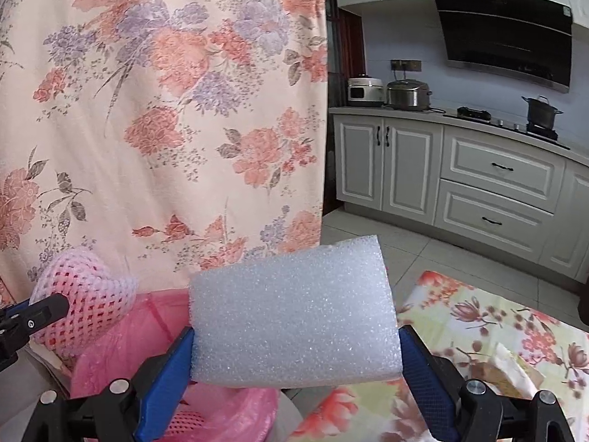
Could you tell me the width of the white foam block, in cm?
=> 5.3 centimeters
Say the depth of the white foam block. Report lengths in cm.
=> 10.2 centimeters
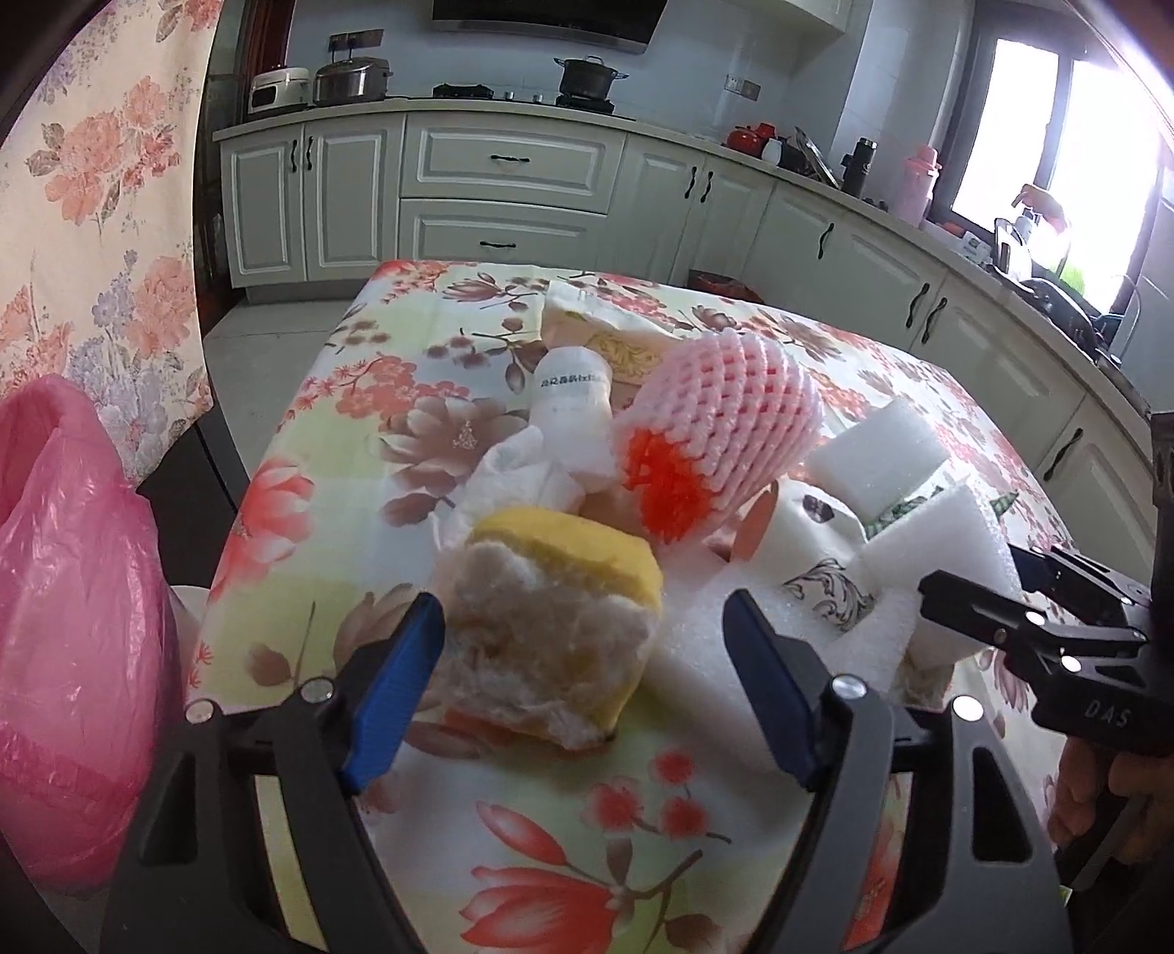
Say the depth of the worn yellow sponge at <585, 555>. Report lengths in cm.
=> 11.4 centimeters
